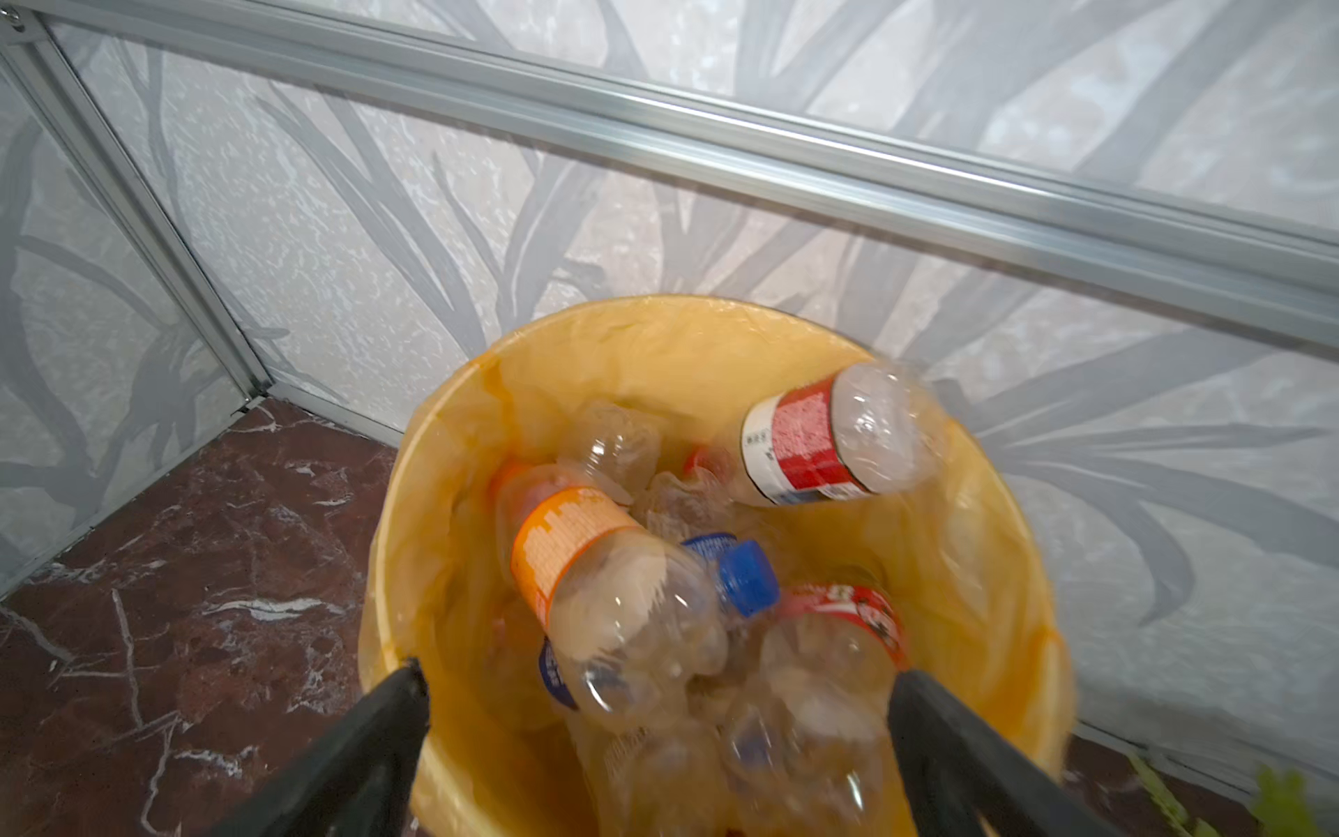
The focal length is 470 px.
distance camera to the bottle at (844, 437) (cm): 22.4
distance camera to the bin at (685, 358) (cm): 31.1
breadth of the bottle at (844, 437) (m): 0.056
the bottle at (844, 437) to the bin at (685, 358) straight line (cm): 12.0
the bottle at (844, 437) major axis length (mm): 164
